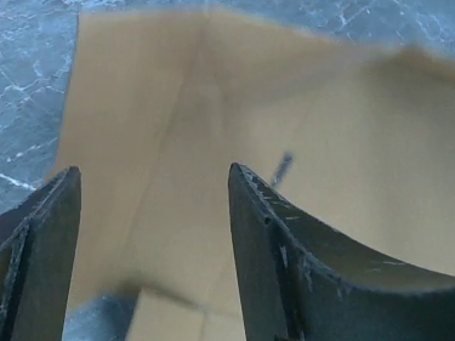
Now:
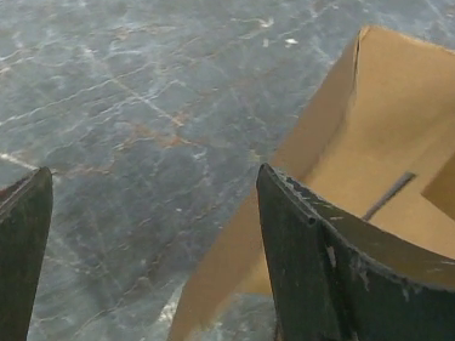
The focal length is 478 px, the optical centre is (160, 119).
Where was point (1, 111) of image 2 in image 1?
[22, 141]
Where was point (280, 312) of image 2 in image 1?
on the gripper
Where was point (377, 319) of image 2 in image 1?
on the gripper
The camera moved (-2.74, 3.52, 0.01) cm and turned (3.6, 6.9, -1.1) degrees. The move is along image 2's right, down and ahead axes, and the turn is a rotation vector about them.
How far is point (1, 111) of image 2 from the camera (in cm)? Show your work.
Same point in image 1: (22, 141)
Lens distortion: small
With the camera's turn undone = (22, 141) rotated by (-3.6, -6.9, 1.1) degrees = (-45, 170)
Parallax in y = 170 - 111 = 59 px
Pixels from centre = 170 - 119 = 51 px
Depth = (focal length × move down - pixels from centre × move ahead) / parallax = (478 × 3.52 - 51 × 0.01) / 59 = (1682.56 - 0.51) / 59 = 1682.05 / 59 = 28.5 cm
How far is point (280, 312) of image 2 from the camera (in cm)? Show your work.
Same point in image 1: it moves with the camera, so can't triangulate
Depth ≈ 12.2 cm
